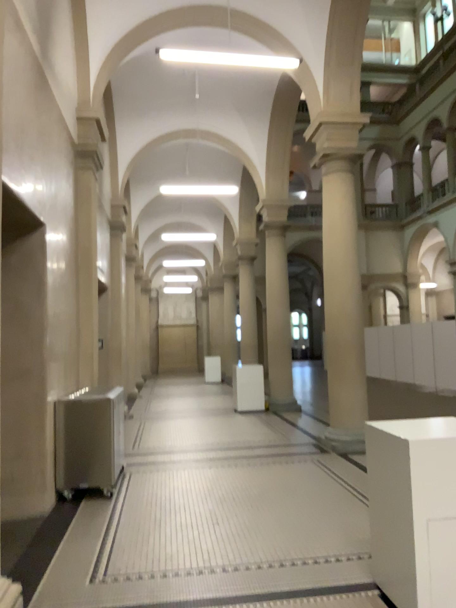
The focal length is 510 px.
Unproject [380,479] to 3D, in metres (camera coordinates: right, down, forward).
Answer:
(0.87, 1.03, 2.94)

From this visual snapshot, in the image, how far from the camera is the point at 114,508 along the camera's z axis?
4.73 meters

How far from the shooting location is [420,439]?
271cm

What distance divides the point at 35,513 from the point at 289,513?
217 centimetres

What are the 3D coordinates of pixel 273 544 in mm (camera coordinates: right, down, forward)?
(331, 1808, 3809)

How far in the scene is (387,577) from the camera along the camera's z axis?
9.48ft

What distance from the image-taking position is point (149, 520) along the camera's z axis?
4395 mm

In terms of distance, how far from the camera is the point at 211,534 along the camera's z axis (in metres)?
4.04

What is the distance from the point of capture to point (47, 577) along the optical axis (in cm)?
336

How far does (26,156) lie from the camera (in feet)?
13.0

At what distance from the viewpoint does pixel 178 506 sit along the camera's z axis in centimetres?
472

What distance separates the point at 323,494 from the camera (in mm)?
4910

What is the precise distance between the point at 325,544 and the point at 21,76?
12.8ft

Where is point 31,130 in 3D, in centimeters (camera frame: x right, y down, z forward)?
(-152, -132, 391)
